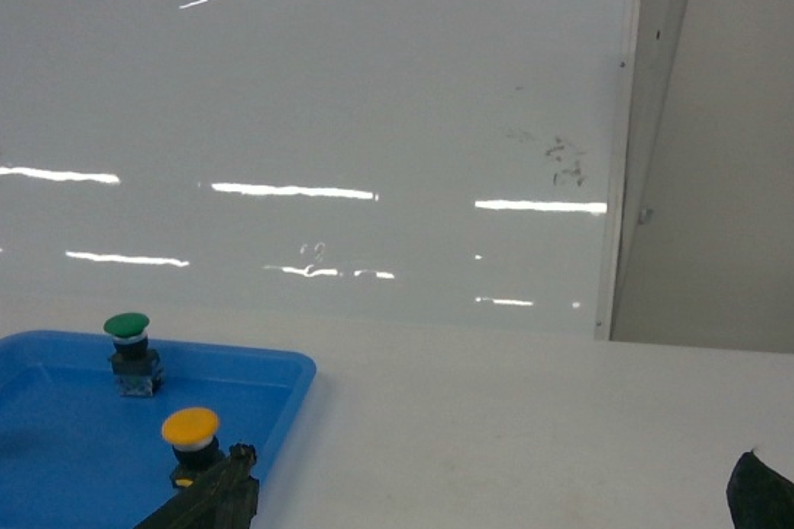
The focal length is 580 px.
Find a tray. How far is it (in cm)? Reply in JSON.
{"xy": [77, 461], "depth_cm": 48.0}
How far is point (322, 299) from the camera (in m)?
0.743
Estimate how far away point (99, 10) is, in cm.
69.7
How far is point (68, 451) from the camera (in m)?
0.490
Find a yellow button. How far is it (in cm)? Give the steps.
Pixel: (193, 425)
Opposite edges: (163, 426), (218, 426)
Size in pixels = 218 - 163 = 55 px
Actual size ≈ 3.8 cm
Depth = focal length * actual size / size in pixels = 580 * 3.8 / 55 = 40.1 cm
